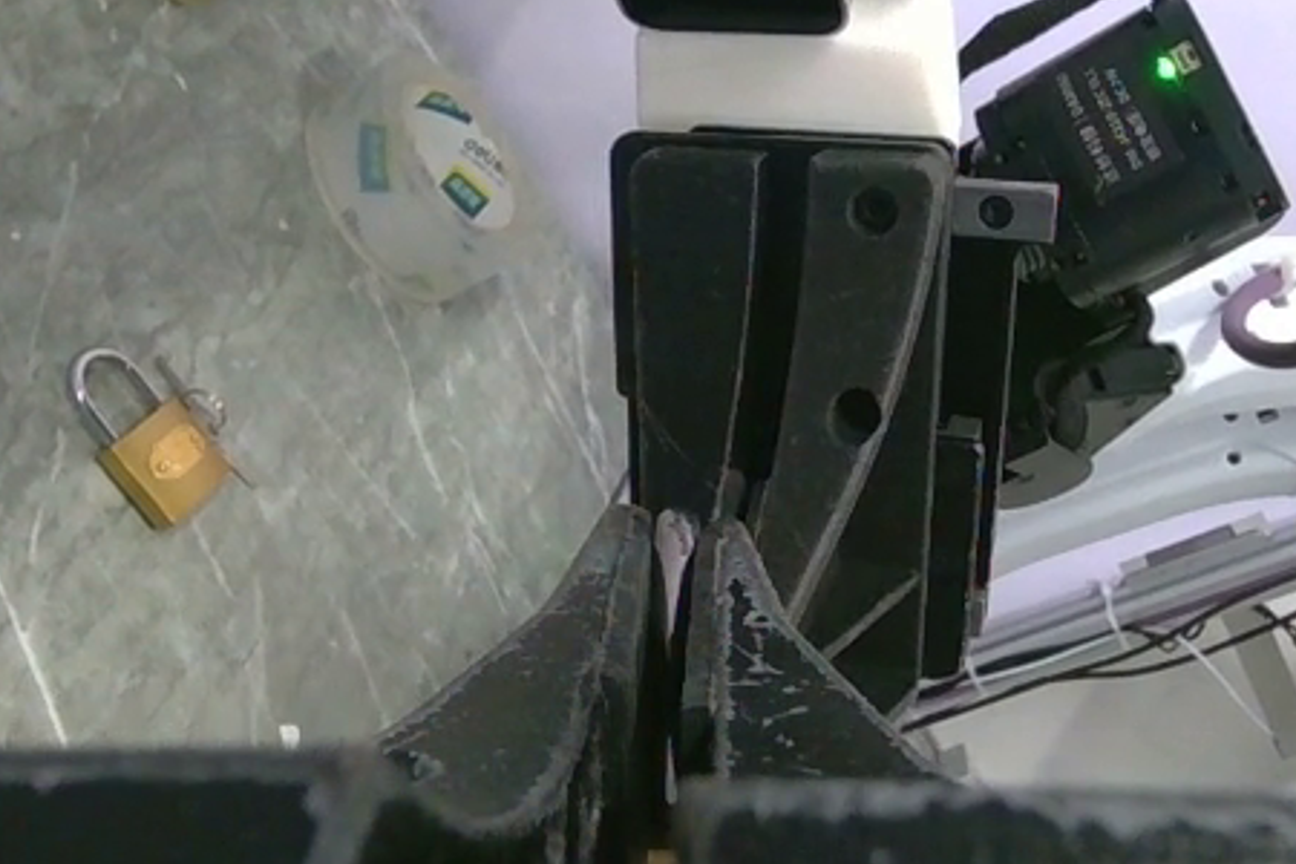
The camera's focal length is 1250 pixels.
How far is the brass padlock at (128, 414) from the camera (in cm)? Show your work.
Real span ≈ 6.1 cm
Edges: (80, 354), (200, 505)
Apparent span = √((200 − 80)² + (505 − 354)²) = 193 px
Distance from the camera = focal length × real span ÷ apparent span = 1250 × 6.1 ÷ 193 = 39.5 cm
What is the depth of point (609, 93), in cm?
79.6
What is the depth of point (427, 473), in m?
0.54
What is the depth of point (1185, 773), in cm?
116.0
